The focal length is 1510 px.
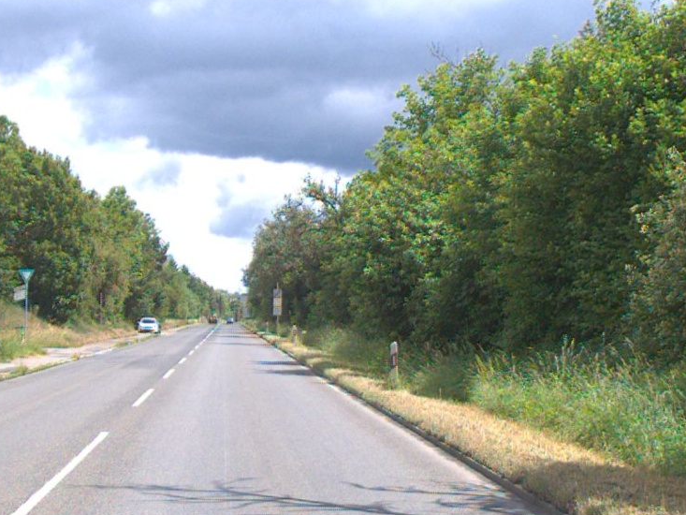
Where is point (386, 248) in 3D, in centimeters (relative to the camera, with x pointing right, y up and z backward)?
(125, 22, -4296)

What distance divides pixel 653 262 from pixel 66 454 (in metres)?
11.5

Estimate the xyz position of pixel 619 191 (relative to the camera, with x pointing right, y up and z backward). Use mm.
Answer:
(5231, 1189, -29076)

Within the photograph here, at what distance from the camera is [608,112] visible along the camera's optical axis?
28859 mm

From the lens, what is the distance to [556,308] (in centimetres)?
3370

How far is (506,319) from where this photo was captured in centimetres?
3823

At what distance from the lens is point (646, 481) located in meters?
13.7

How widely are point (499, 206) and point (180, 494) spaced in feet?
77.7

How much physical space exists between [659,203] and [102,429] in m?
9.95

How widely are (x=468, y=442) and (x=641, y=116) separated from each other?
12.2m

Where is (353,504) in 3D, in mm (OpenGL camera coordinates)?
(88, -2002, -12817)

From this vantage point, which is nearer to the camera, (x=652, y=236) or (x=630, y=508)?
(x=630, y=508)

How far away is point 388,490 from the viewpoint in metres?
14.0

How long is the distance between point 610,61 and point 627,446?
14766 mm

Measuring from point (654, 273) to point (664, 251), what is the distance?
3.33ft

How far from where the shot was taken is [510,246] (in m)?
34.7

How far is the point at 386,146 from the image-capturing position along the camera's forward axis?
174 feet

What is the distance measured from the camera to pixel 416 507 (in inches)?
503

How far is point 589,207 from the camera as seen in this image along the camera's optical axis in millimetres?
29690
